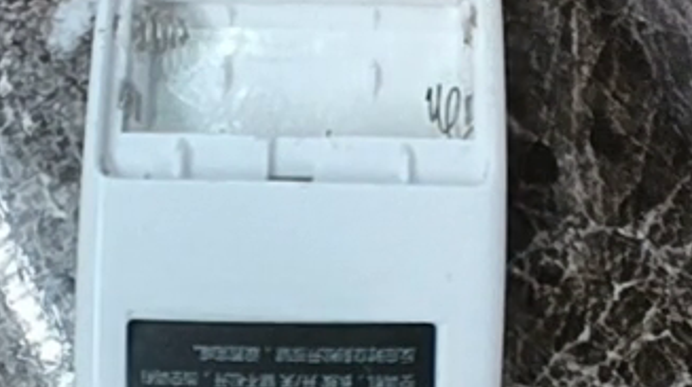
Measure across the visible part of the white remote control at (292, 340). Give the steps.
Actual size: about 5.2 cm
Edge pixels: (78, 336), (499, 344)
Size in the image = sqrt((499 - 78)^2 + (344 - 336)^2) = 421 px
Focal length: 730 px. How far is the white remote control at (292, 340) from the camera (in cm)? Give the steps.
Distance = focal length * actual size / size in the image = 730 * 5.2 / 421 = 9.0 cm
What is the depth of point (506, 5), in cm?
10.1
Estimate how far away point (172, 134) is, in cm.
9.1
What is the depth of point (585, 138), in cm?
10.0
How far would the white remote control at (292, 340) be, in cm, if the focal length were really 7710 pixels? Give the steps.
Distance = focal length * actual size / size in the image = 7710 * 5.2 / 421 = 95.2 cm
